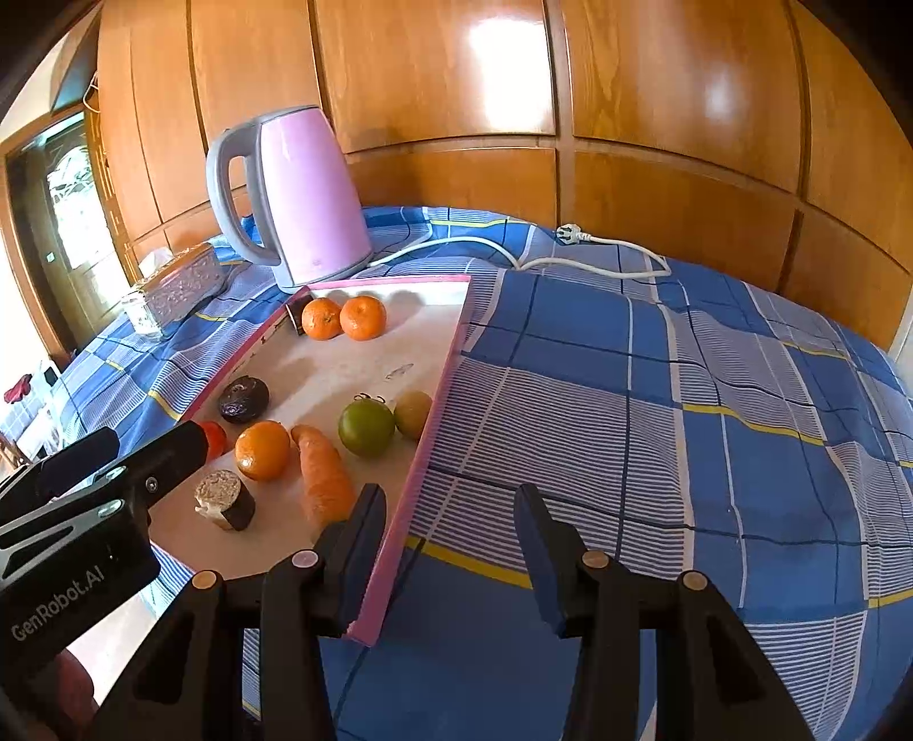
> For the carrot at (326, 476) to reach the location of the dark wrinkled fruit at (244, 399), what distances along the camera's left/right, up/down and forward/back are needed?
left: 0.088 m, up: 0.038 m, forward: 0.061 m
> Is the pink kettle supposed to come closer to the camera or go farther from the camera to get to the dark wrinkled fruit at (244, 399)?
closer
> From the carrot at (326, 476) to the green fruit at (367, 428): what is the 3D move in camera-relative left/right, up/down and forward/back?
right: 0.016 m, up: 0.023 m, forward: 0.025 m
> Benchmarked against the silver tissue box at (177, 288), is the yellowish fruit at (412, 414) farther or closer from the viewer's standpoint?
closer
